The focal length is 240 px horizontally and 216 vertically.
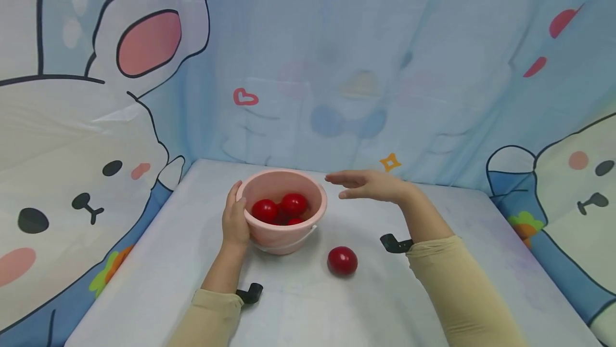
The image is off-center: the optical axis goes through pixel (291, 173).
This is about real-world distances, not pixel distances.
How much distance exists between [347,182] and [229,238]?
28.0 cm

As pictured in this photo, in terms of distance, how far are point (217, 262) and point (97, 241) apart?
0.23m

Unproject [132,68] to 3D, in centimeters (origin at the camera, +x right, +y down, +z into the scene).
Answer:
(-29.0, -21.2, 43.0)

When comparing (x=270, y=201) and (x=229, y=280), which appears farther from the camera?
(x=270, y=201)

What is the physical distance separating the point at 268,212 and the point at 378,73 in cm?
45.3

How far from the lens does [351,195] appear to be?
46.0 centimetres

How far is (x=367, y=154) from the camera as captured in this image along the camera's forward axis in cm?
76.4

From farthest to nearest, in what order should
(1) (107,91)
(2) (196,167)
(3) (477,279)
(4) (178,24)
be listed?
(2) (196,167)
(4) (178,24)
(1) (107,91)
(3) (477,279)

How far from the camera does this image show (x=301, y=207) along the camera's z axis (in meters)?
0.57

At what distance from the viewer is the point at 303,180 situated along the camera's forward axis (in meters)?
0.62

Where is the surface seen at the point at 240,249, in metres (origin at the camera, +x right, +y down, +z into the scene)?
(-0.100, 0.163, 0.459)

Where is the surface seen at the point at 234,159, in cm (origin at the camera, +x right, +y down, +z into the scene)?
(-19.9, -5.4, 83.0)

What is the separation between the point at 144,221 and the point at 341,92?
0.61m

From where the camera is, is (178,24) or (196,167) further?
(196,167)

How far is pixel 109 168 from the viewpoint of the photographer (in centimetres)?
45.0

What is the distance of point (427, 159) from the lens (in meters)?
0.73

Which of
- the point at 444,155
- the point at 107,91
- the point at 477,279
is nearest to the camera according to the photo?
the point at 477,279

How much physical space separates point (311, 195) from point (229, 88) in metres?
0.38

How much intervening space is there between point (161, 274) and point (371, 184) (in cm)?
49.2

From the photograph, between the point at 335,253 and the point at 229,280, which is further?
the point at 335,253

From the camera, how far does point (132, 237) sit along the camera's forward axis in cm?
54.2

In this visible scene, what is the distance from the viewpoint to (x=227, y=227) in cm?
46.7

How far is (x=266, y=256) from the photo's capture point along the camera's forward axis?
56.7 cm
